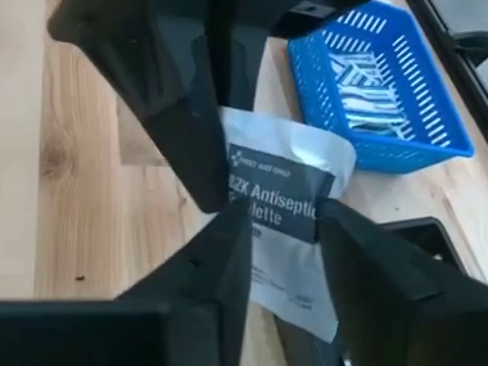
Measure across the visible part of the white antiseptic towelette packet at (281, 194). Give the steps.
Actual size ≈ 5.3 cm
Opposite edges: (269, 308), (290, 121)
Size in pixels = √((290 − 269)² + (308 − 121)²) = 188 px
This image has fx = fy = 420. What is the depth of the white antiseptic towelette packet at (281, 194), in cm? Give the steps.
Depth = focal length × actual size ÷ size in pixels = 420 × 5.3 ÷ 188 = 11.8 cm
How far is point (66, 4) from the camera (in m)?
0.124
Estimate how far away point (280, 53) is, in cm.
35.6
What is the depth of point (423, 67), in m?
0.338
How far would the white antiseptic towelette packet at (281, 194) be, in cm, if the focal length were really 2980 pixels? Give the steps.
Depth = focal length × actual size ÷ size in pixels = 2980 × 5.3 ÷ 188 = 84.0 cm
